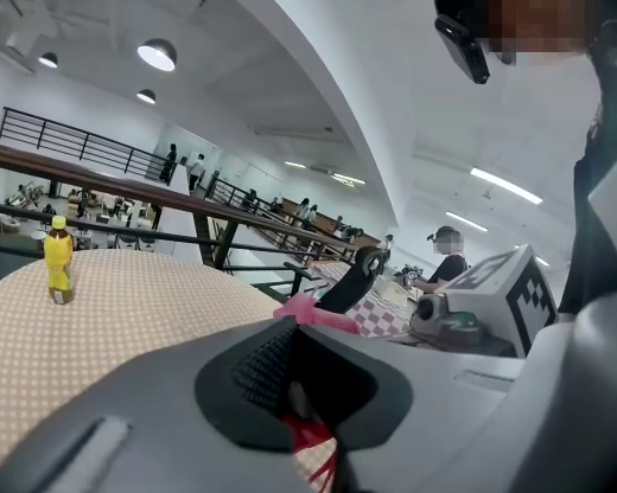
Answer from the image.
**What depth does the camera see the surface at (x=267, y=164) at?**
Roughly 6.58 meters.

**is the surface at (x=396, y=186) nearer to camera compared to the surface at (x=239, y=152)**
yes

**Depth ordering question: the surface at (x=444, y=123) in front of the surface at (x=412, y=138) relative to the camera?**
yes

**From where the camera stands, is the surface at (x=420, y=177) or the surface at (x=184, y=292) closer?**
That would be the surface at (x=184, y=292).

